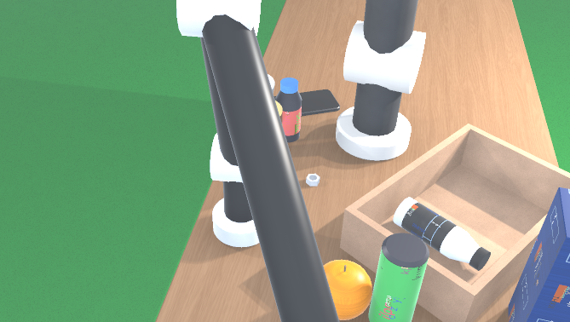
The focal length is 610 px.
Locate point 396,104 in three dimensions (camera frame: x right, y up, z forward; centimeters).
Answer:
(18.1, 9.2, 99.8)

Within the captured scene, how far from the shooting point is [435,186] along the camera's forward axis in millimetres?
974

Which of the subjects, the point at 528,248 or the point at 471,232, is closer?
the point at 528,248

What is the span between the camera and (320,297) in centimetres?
50.9

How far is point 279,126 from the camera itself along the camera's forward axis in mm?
547

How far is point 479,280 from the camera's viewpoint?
0.730 m

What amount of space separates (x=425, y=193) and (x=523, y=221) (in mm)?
147

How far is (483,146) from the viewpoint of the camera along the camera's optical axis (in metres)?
0.973

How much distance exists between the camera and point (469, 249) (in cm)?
82.1

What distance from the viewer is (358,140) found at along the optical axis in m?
1.011

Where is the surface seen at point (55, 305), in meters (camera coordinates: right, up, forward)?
(-0.686, -0.432, 1.779)

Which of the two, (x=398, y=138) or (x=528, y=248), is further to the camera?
(x=398, y=138)

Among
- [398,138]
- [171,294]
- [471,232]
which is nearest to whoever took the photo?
[171,294]

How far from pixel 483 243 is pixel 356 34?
0.363 metres

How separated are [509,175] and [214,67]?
1.932 feet

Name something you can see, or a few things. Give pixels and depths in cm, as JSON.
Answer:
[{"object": "box", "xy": [567, 280], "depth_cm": 64.0}, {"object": "can", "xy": [398, 283], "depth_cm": 68.7}, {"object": "bottle", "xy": [290, 108], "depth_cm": 101.5}]

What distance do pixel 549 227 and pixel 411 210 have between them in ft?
0.726

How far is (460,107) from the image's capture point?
116.2cm
